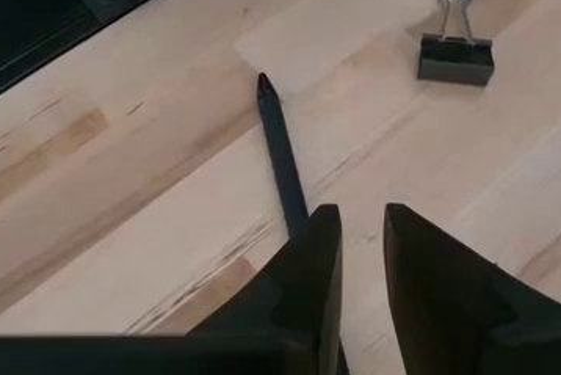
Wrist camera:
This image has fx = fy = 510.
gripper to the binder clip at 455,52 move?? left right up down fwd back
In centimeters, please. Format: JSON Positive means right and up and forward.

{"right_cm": 5.1, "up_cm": 0.9, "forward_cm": 13.5}

